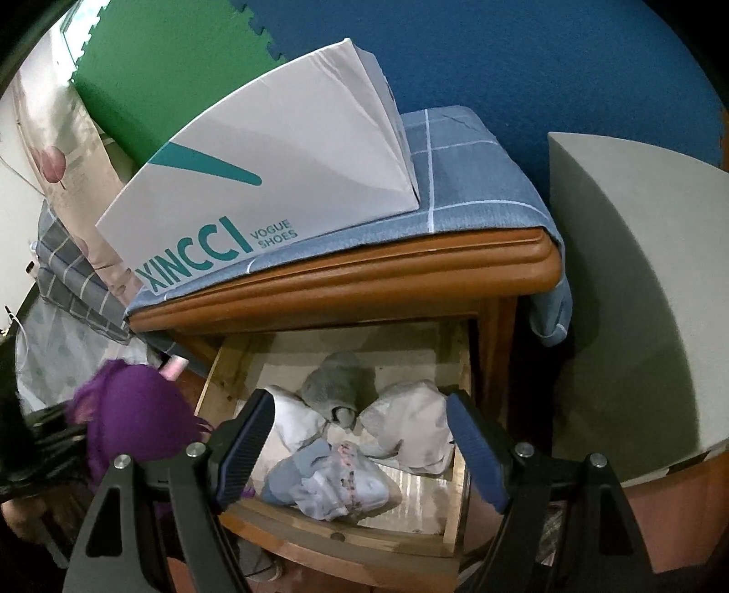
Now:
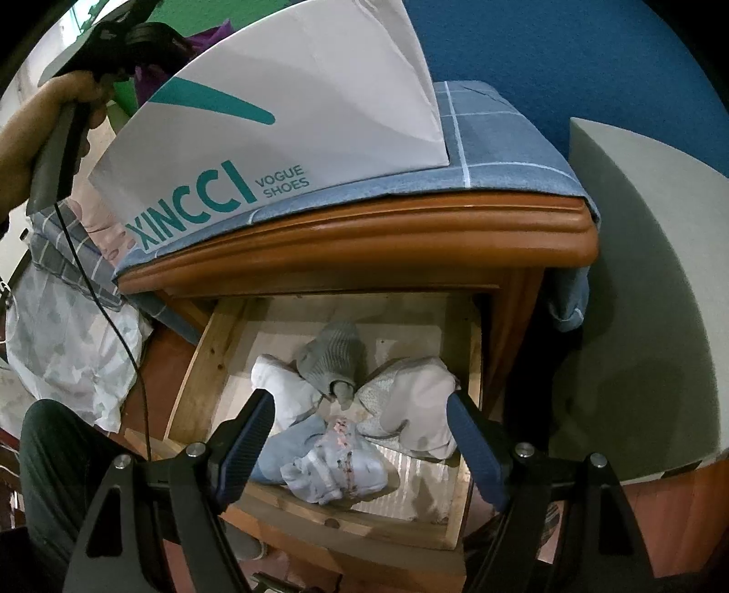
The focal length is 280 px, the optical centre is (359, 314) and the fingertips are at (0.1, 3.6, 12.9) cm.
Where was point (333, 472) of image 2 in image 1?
[338, 490]
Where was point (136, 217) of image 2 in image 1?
[144, 263]
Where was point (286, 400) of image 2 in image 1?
[293, 427]
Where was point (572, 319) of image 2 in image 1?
[555, 334]
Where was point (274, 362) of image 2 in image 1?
[280, 392]
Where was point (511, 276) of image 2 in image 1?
[487, 302]
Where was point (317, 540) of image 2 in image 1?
[327, 551]
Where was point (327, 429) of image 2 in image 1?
[332, 451]
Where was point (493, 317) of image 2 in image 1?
[479, 338]
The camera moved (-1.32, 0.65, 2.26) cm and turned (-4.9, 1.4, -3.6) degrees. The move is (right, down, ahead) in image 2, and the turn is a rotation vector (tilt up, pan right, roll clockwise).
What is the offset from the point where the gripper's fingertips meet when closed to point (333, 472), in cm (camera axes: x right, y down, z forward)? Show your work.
Match in image 1: (338, 490)
Lens distortion: too large to triangulate
Depth ≈ 22.3 cm
Right of the camera ≈ -2.3 cm
Down from the camera ≈ 14.2 cm
From the fingertips = (right, down, depth) − fingertips = (-2.3, 14.2, 22.3) − (0.1, 3.6, 12.9) = (-2.4, 10.6, 9.4) cm
Between the fingers? no
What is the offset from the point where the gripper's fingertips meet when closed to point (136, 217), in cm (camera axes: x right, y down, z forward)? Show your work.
Match in image 1: (144, 263)
Lens distortion: too large to triangulate
Depth ≈ 18.6 cm
Right of the camera ≈ -20.7 cm
Down from the camera ≈ -9.0 cm
From the fingertips = (right, down, depth) − fingertips = (-20.7, -9.0, 18.6) − (0.1, 3.6, 12.9) = (-20.8, -12.6, 5.7) cm
Between the fingers? no
